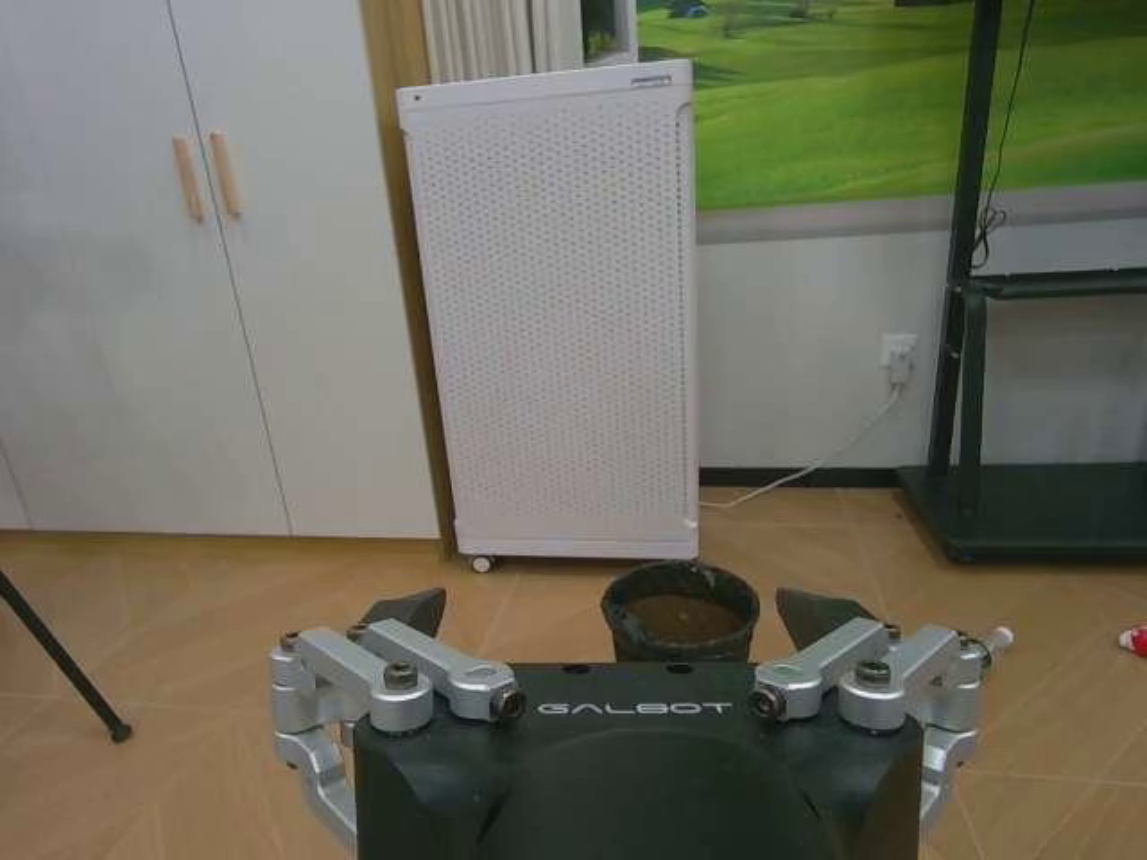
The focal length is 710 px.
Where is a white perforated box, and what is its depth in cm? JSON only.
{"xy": [551, 180], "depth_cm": 133.8}
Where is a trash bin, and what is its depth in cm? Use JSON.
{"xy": [671, 610], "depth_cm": 117.6}
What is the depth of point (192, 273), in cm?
156.9
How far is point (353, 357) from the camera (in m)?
1.570
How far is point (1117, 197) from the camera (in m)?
1.632
